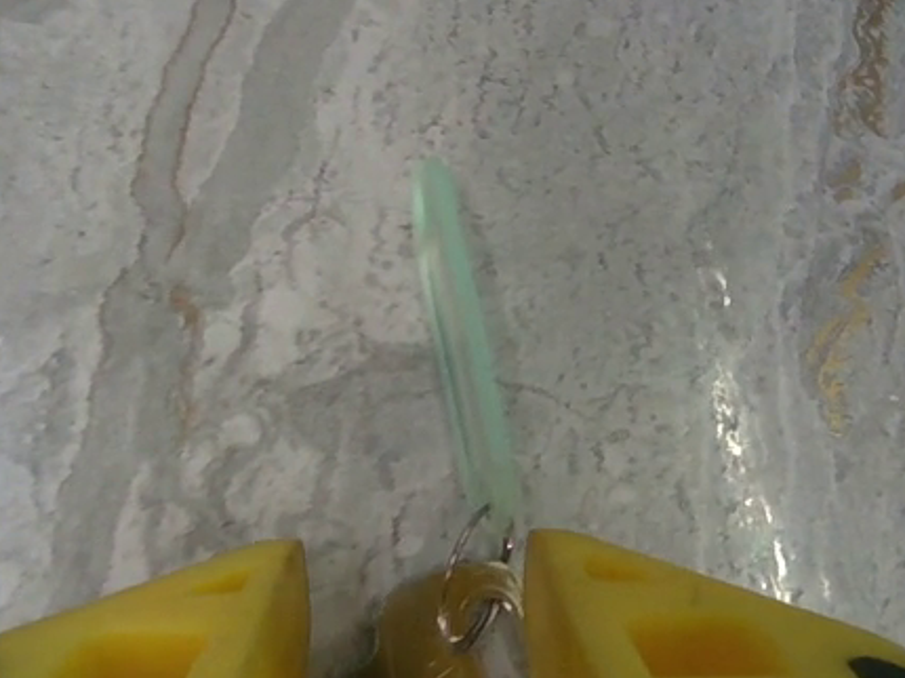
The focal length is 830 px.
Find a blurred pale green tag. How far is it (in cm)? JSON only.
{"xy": [459, 348], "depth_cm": 11.6}
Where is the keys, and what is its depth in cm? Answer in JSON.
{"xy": [459, 664], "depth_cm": 10.1}
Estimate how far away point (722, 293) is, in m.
0.125
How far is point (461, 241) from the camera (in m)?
0.122
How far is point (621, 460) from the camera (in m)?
0.114
